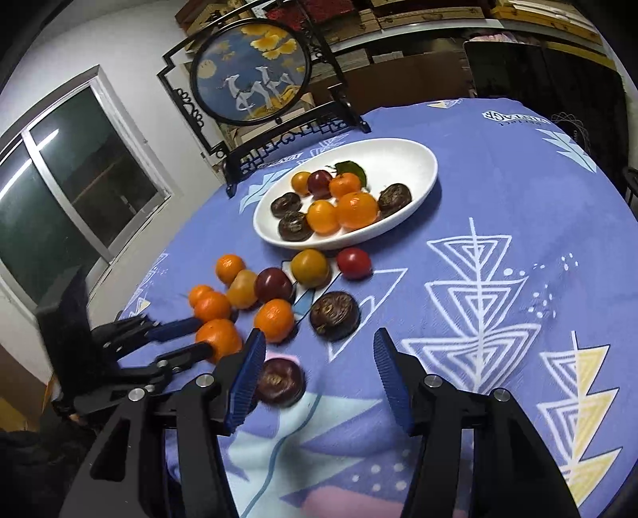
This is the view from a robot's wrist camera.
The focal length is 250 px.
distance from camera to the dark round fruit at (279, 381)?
6.6 in from the camera.
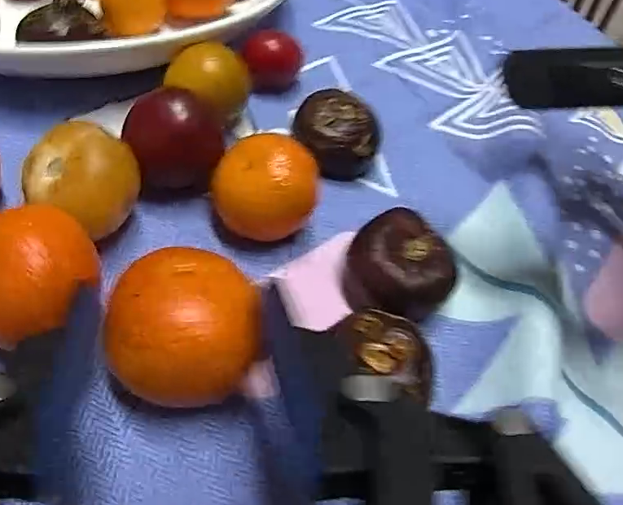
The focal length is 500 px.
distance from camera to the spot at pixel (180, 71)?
7.6 in from the camera.
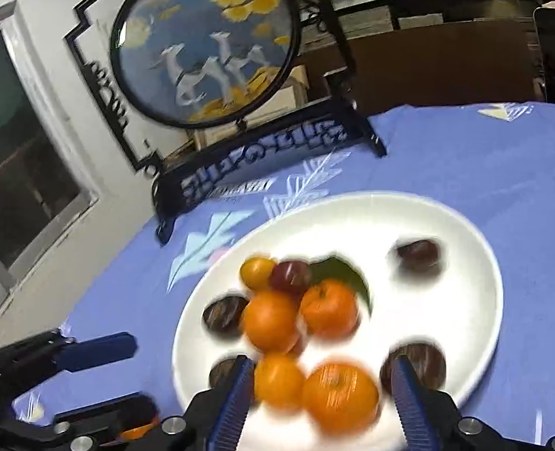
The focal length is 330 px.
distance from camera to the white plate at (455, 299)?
8.0 in from the camera.
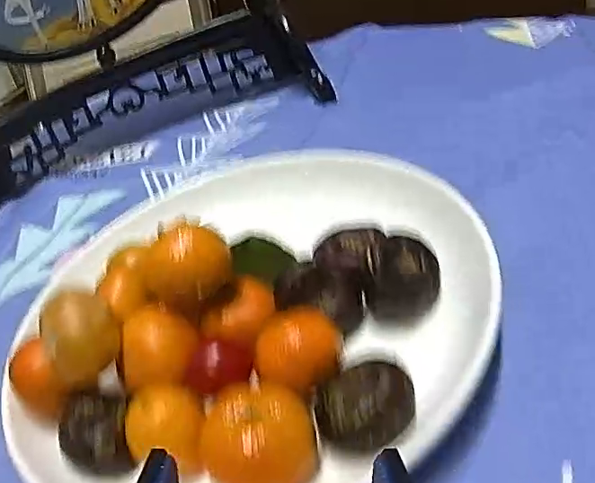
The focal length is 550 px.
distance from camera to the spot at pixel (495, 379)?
9.0 in from the camera.
